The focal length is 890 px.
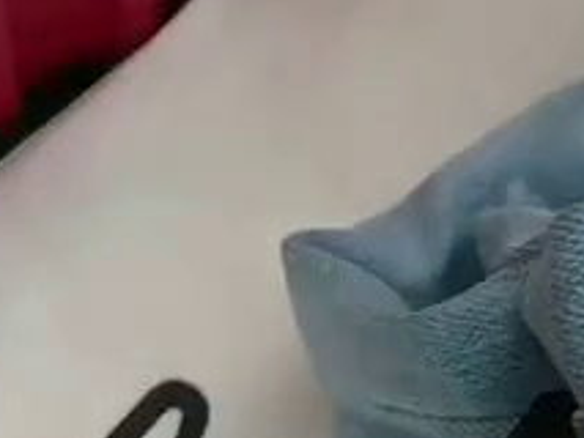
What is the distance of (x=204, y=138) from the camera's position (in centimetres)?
20.6

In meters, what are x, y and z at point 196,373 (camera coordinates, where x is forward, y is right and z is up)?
(0.182, -0.018, -0.031)

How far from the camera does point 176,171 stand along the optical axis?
202 mm

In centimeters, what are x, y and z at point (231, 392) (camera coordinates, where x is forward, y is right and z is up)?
(18.1, -1.1, -3.5)

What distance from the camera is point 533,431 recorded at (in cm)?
8.7

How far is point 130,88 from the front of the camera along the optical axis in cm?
20.8

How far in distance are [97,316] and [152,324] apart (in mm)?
10

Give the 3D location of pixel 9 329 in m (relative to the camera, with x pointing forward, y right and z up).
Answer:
(0.184, -0.052, -0.022)

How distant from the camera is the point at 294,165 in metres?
0.205

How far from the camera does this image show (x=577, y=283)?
3.55 inches

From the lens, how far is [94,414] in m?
0.177

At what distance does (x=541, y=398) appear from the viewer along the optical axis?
3.89 inches

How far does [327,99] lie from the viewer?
8.38 inches

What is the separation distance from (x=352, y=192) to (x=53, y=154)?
6.2cm
